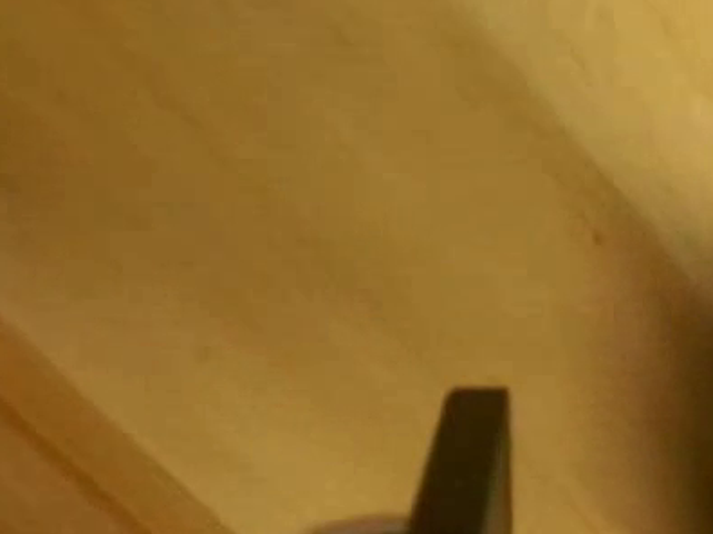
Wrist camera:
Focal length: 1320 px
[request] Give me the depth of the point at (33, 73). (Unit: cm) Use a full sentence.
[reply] The point at (33, 73) lies at roughly 22.0 centimetres from the camera.
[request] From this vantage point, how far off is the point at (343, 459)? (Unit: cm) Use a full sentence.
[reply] The distance between the lens and the point at (343, 459) is 24.3 centimetres.
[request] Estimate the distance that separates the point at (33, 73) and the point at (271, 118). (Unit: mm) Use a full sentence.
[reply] The point at (33, 73) and the point at (271, 118) sit about 37 millimetres from each other.
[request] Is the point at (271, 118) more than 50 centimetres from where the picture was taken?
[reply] no
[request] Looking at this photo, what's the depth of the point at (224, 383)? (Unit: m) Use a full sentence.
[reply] The camera is separated from the point at (224, 383) by 0.239 metres.
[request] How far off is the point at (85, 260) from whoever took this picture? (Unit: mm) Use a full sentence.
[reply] The distance between the lens and the point at (85, 260) is 233 millimetres.
